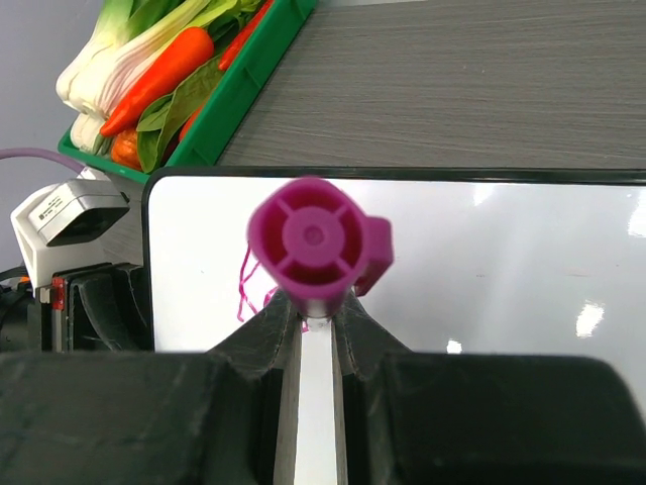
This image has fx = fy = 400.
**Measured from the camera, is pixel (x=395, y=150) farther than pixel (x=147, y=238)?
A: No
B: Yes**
B

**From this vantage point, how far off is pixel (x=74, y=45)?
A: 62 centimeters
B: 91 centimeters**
A

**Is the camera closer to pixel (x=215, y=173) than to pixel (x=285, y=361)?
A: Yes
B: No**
B

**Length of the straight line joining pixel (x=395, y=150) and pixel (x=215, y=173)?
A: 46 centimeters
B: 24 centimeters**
B

